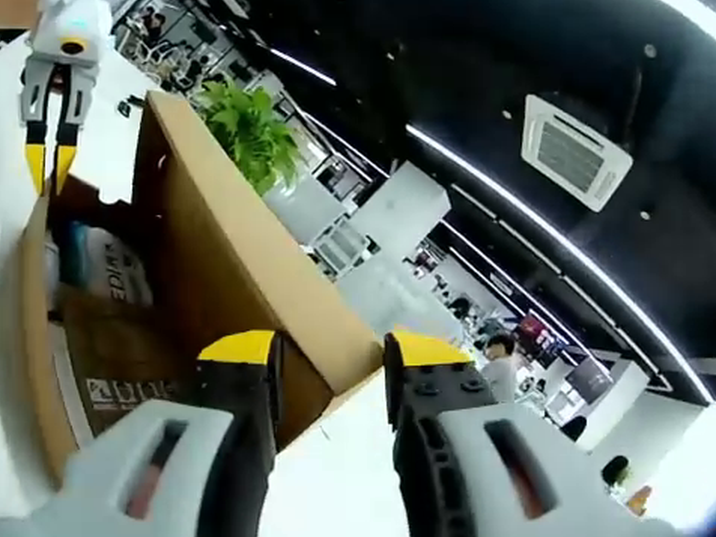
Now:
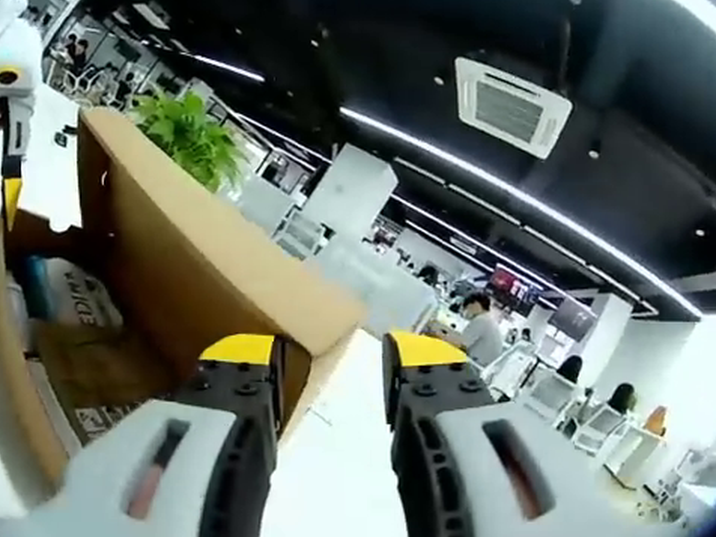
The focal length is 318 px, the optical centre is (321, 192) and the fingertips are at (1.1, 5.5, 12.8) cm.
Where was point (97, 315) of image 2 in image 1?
[128, 291]
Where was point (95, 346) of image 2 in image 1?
[120, 321]
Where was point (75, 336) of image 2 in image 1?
[103, 307]
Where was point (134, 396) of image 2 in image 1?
[147, 374]
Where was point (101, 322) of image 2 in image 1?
[131, 299]
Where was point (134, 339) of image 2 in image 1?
[159, 321]
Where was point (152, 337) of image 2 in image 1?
[178, 321]
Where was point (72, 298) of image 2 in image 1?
[107, 271]
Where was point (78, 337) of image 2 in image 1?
[106, 309]
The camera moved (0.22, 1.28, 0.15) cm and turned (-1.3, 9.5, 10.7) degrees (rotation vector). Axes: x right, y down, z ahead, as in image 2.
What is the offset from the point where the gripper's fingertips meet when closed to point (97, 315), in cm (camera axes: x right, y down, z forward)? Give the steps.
Match in image 1: (128, 291)
Lens distortion: too large to triangulate
Depth by eye: about 21.8 cm
Right of the camera: about -20.4 cm
Down from the camera: about 11.2 cm
From the fingertips = (right, down, depth) - fingertips = (-20.4, 11.2, 21.8) - (1.1, 5.5, 12.8) = (-21.5, 5.7, 9.0) cm
Would closing now pinch that exact spot? no
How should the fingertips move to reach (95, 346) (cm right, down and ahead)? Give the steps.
Match in image 1: (120, 321)
Lens distortion: too large to triangulate
Depth by eye: about 18.3 cm
Right of the camera: about -18.2 cm
Down from the camera: about 12.4 cm
From the fingertips = (right, down, depth) - fingertips = (-18.2, 12.4, 18.3) - (1.1, 5.5, 12.8) = (-19.3, 6.9, 5.5) cm
Would closing now pinch that exact spot? no
